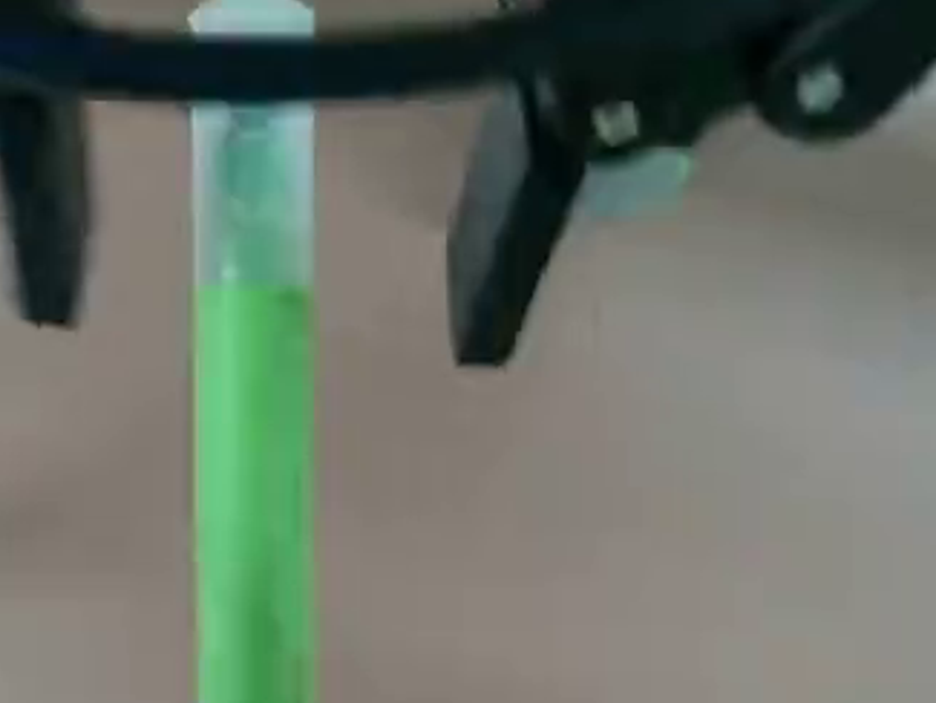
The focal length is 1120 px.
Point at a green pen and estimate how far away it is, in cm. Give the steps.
Pixel: (257, 499)
Edges: (194, 557), (312, 557)
Size in pixels = 312 - 194 = 118 px
True size ~ 1.5 cm
Distance = focal length * true size / size in pixels = 1120 * 1.5 / 118 = 14.2 cm
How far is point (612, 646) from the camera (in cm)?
55.1
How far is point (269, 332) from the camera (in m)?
0.14
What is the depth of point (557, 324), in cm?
59.9
